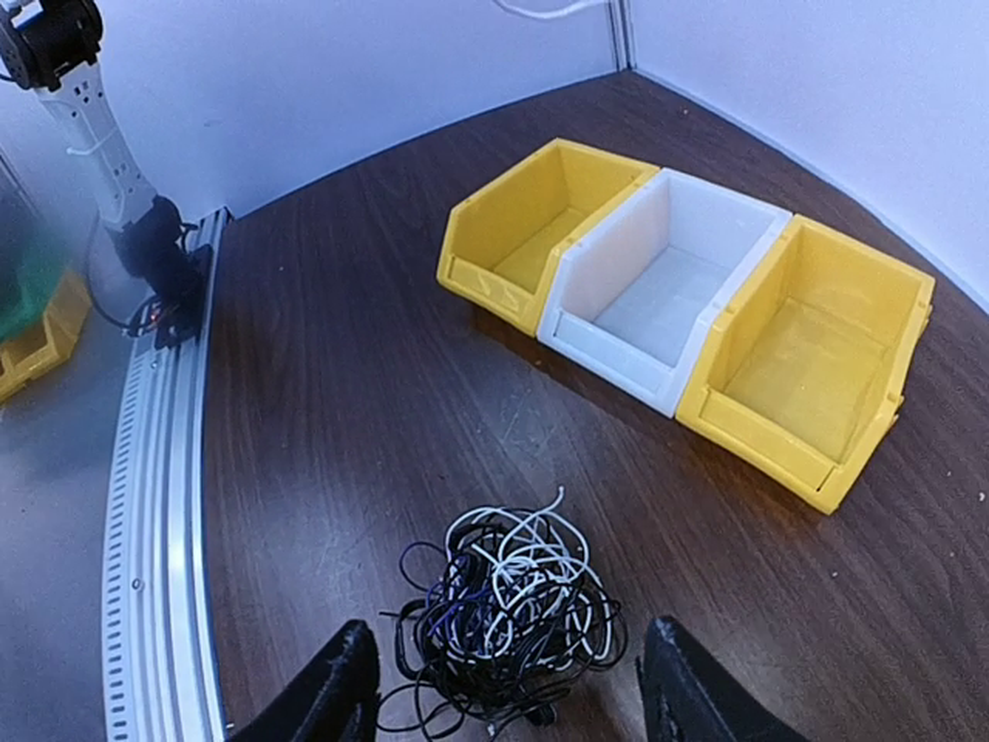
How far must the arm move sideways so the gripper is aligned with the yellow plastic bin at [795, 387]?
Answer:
211 mm to the right
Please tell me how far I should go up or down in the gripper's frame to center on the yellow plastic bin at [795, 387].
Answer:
63 mm down
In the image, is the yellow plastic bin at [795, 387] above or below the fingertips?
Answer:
above
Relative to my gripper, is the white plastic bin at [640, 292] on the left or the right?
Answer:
right
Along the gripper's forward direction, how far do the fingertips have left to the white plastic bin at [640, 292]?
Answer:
359 mm
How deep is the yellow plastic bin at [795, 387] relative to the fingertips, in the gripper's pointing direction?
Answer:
246 mm
